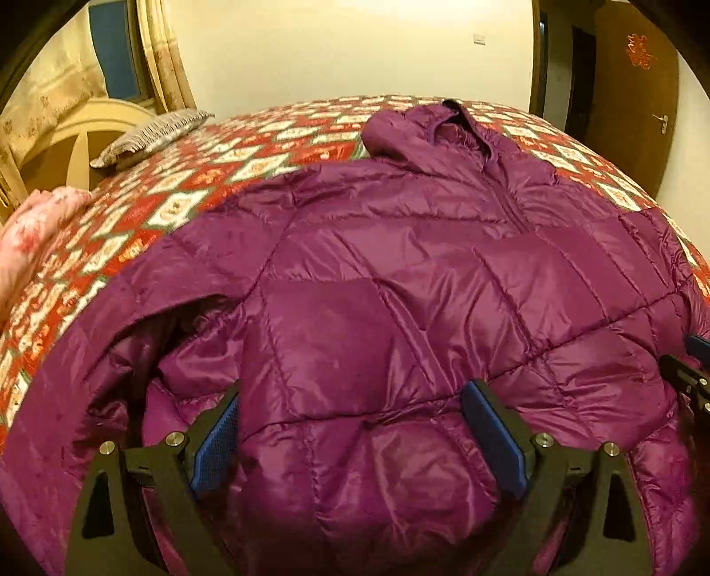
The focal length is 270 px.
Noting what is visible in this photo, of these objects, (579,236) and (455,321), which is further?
(579,236)

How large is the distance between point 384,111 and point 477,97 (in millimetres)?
1826

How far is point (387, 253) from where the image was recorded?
0.152 meters

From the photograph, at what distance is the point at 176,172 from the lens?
1.338 ft

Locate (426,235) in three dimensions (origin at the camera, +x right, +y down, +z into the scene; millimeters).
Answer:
(42, -43, 161)

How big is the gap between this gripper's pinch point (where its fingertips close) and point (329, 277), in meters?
0.053

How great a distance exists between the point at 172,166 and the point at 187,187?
26.5 cm

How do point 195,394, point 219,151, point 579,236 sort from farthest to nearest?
point 219,151 > point 579,236 > point 195,394

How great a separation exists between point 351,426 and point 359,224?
12.5 centimetres

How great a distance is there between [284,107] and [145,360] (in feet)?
3.626

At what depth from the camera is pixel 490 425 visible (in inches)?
2.99

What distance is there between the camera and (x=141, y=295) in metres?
0.118

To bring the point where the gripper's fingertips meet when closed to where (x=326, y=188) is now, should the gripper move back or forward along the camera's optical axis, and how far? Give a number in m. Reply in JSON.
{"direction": "forward", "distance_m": 0.080}

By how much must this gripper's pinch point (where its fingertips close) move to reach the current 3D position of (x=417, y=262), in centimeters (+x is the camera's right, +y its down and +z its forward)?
(3.3, -5.9, 1.6)

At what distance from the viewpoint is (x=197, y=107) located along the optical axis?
50.33 inches

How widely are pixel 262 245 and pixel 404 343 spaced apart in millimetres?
109

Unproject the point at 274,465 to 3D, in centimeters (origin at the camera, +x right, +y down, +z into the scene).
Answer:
(-2.7, 5.2, 7.6)

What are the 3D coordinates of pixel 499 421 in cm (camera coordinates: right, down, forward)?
(4.5, 3.7, 7.4)

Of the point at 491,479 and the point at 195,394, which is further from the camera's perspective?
the point at 195,394

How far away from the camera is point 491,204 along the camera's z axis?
18.7cm

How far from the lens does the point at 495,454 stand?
7.0 centimetres

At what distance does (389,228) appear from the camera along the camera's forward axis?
16.7 centimetres

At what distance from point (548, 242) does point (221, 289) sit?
0.666 ft

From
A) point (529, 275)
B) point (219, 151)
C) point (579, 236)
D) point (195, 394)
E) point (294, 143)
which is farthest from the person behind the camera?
point (219, 151)

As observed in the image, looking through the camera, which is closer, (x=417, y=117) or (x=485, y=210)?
(x=485, y=210)

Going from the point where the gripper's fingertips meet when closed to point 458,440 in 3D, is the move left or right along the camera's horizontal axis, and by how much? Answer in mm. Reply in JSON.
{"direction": "right", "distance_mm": 37}

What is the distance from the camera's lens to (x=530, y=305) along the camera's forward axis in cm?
11.7
